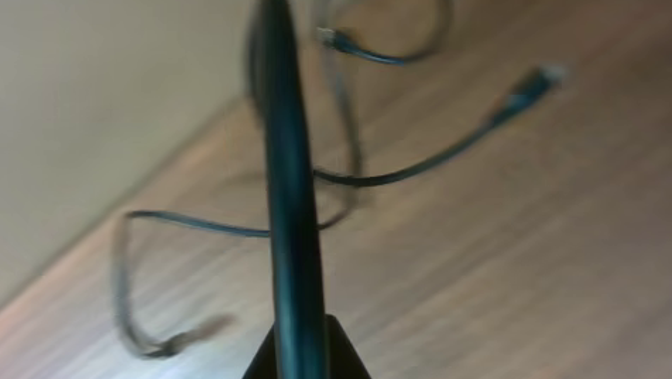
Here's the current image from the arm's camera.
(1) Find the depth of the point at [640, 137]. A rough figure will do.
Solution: 34 cm
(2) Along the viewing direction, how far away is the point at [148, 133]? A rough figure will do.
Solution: 40 cm
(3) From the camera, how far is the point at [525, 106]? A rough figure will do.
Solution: 37 cm
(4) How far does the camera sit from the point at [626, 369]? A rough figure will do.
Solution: 31 cm
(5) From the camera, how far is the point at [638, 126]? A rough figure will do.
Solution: 34 cm
